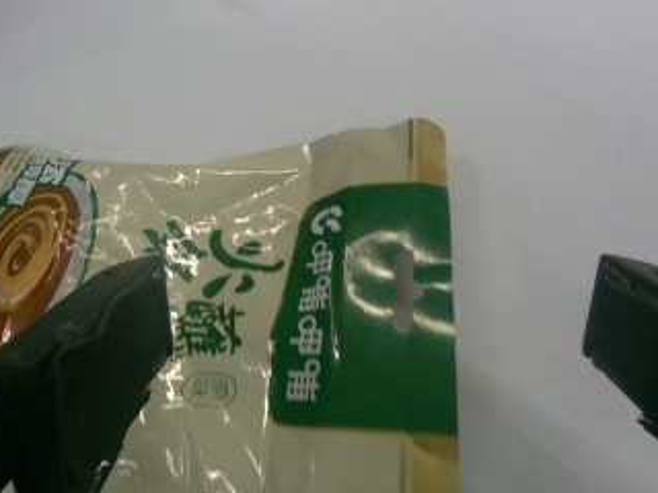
From the viewpoint of this photo, the green top strip at [377, 309] is 0.120m away.
The z-distance from the camera to the point at [29, 21] is 0.254m.
The snack pouch at [243, 339] sits 0.130m from the camera.
In this image, the depth of the point at [383, 331] is roughly 0.117m.
The vector from the snack pouch at [243, 339] to the green top strip at [377, 309] has a length of 0.040m.
Between the point at [15, 300] and the point at [319, 473], the one lying at greater depth is the point at [15, 300].
The range from the camera to the point at [33, 124] is 0.209m.
